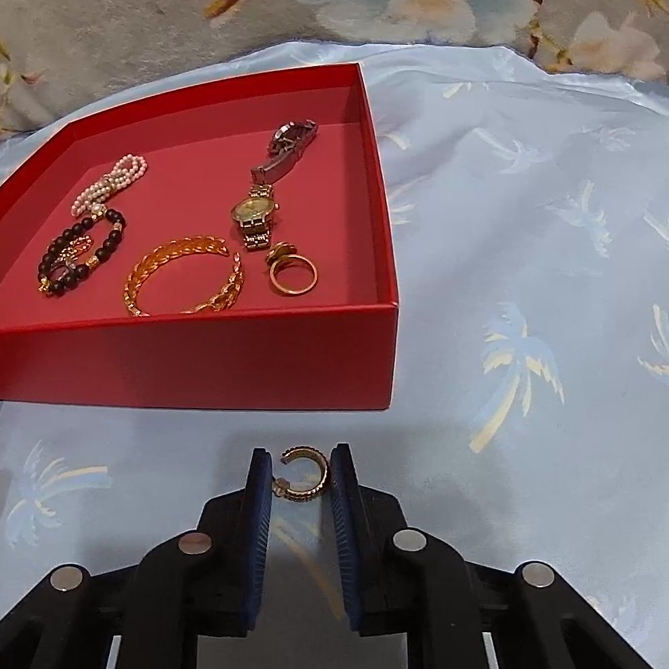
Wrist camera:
Side to side, the width of the gold watch is about 2 cm.
In this image, the depth of the pale blue satin cloth is roughly 13 cm.
